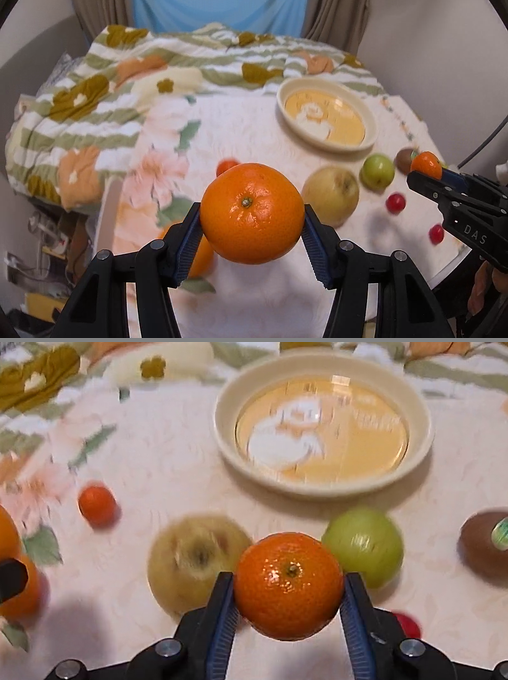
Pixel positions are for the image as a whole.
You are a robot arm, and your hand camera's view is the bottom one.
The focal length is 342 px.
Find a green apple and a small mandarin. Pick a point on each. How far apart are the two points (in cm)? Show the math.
Green apple: at (367, 546), depth ~ 19.4 cm
Small mandarin: at (288, 584), depth ~ 10.3 cm
Difference across the image ~ 4.7 cm
Depth difference = 19.4 - 10.3 = 9.1 cm
Total distance = sqrt(difference across the image**2 + depth difference**2) = sqrt(4.7**2 + 9.1**2) = 10.2 cm
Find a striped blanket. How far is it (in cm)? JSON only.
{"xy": [119, 352], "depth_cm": 76.7}
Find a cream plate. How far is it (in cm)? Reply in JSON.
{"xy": [420, 446], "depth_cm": 26.4}
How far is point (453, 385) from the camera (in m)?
0.686
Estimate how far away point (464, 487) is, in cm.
27.4
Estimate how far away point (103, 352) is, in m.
0.793
